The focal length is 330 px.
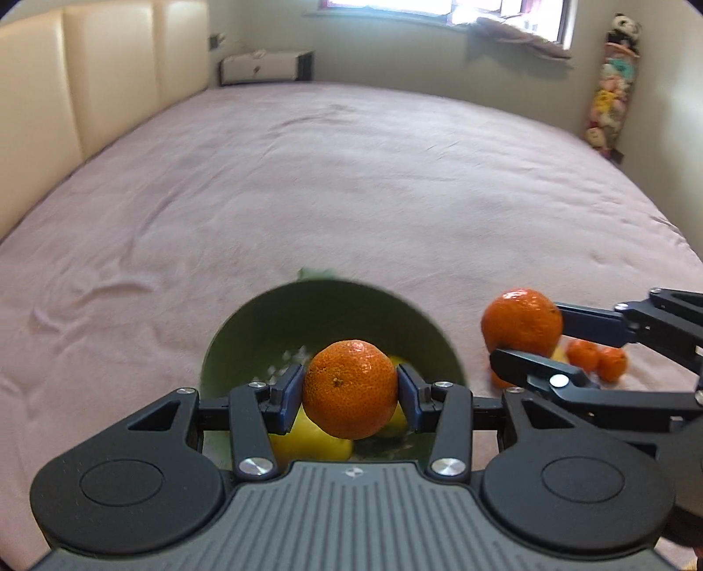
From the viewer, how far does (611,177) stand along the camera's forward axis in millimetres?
892

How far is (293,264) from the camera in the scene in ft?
1.364

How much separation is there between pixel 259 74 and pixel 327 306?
1824mm

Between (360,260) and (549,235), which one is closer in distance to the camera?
(360,260)

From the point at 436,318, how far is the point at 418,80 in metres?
2.081

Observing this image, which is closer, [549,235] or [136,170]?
[549,235]

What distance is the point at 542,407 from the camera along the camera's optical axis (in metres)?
0.079

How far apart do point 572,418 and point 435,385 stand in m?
0.054

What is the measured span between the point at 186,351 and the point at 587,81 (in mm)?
2798

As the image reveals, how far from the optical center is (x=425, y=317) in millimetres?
273

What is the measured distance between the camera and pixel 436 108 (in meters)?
1.098

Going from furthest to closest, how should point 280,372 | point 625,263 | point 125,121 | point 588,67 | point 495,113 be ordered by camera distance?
1. point 588,67
2. point 495,113
3. point 125,121
4. point 625,263
5. point 280,372

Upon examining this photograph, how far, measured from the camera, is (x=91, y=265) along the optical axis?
0.386 m

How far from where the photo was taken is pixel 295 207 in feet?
1.681

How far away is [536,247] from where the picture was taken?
48.9cm

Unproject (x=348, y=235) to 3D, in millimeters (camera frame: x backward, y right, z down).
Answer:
(-469, -8, -85)

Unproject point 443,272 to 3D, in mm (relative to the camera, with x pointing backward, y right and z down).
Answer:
(-426, 120, -29)

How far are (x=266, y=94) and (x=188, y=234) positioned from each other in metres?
1.005

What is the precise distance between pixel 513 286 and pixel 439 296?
0.384 feet

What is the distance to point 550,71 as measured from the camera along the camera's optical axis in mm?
1597

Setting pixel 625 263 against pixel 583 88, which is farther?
pixel 583 88

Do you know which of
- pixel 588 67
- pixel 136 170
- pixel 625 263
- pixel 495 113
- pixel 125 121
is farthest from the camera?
pixel 588 67

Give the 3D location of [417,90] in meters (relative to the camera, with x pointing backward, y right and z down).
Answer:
(-1.869, 0.427, -1.370)
